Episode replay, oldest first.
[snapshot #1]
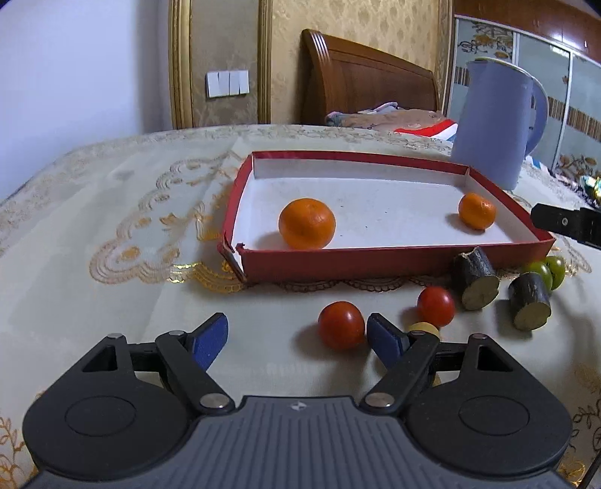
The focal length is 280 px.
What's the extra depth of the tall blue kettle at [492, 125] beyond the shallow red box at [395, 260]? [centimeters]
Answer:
17.8 centimetres farther.
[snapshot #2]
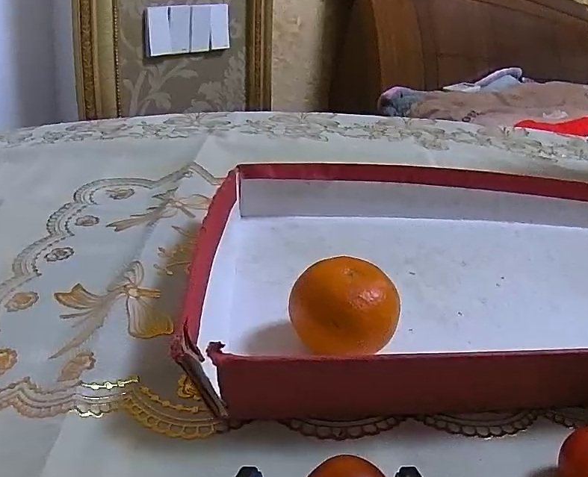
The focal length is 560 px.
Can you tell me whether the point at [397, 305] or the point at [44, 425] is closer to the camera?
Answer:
It looks like the point at [44, 425] is nearer.
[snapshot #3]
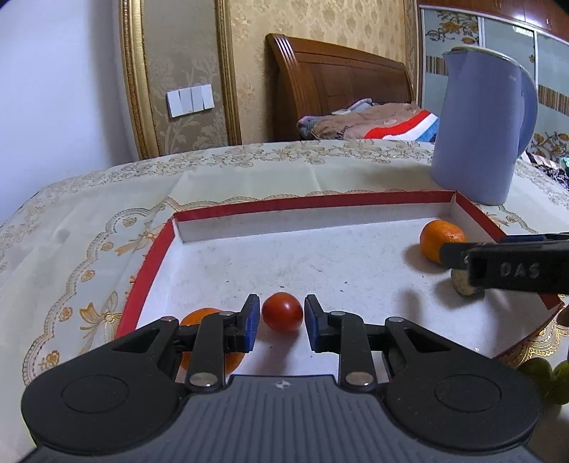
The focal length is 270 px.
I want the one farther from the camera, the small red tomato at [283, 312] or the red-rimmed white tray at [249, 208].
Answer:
The red-rimmed white tray is further away.
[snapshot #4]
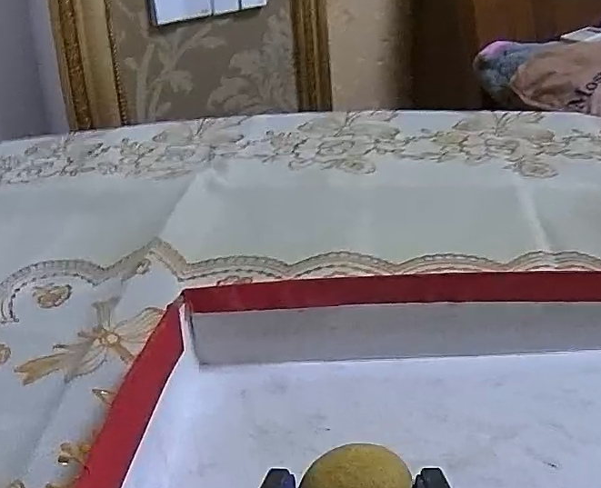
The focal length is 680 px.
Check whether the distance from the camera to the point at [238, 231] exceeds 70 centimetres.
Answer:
No.
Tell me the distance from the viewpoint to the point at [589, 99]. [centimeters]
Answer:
Depth: 92.6 centimetres.
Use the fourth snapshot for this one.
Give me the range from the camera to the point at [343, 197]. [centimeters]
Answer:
I'd say 40.7 centimetres.
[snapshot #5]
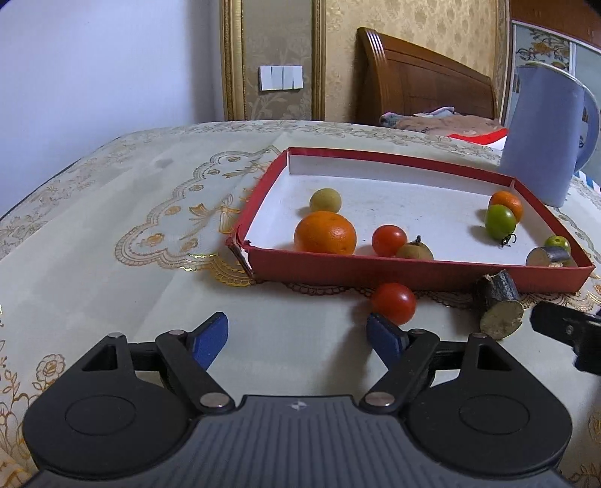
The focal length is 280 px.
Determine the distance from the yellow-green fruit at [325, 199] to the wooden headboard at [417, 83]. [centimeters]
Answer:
About 137.2 centimetres.
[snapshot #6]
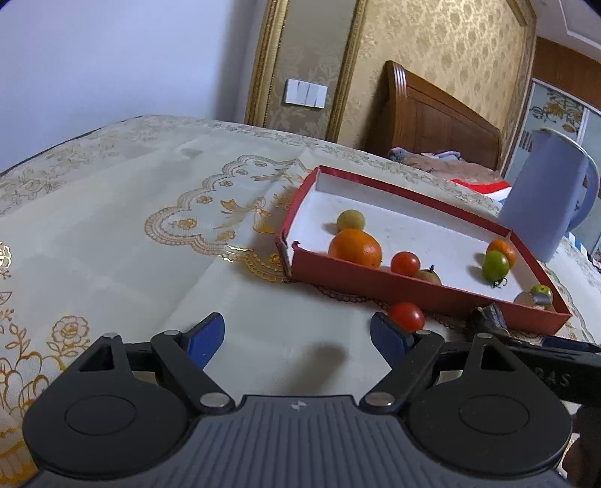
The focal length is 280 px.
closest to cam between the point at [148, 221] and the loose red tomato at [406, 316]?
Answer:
That would be the loose red tomato at [406, 316].
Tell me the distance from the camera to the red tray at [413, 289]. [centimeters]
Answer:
Depth: 19.3 centimetres.
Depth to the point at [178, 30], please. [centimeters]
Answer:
Its depth is about 61.8 centimetres.
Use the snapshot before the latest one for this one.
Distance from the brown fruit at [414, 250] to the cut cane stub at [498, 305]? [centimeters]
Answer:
7.0 centimetres
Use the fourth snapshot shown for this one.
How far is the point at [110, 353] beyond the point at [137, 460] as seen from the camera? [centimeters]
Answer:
My estimate is 7.3 centimetres.
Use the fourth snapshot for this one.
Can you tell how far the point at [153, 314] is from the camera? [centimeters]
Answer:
It's about 29.9 centimetres away.
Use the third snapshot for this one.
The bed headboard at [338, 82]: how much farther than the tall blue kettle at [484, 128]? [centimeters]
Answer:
by 97.6 centimetres
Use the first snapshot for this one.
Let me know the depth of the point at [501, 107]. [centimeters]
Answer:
Its depth is about 33.8 centimetres.
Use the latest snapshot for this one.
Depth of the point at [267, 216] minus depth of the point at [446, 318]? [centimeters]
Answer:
Roughly 7.1 centimetres farther from the camera.
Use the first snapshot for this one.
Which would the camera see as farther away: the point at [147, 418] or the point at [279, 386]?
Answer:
The point at [279, 386], I'd say.
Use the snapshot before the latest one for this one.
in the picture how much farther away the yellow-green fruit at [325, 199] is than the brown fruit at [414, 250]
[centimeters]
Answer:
Approximately 6.6 centimetres.
